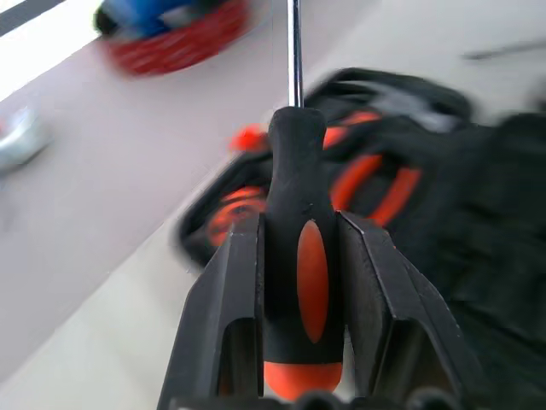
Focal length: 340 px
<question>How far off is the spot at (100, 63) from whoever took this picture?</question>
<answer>46.6 cm.</answer>
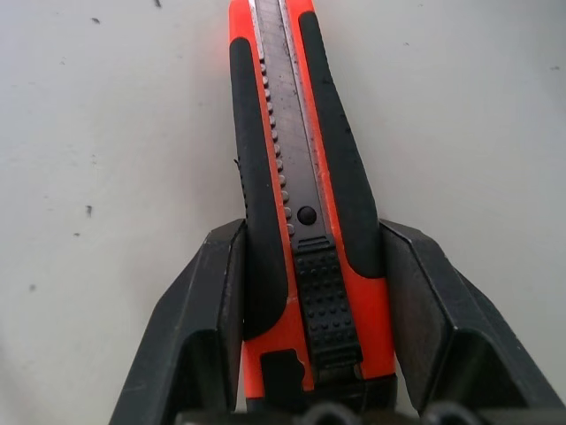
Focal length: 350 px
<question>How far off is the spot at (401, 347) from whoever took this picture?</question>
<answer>7.9 cm.</answer>
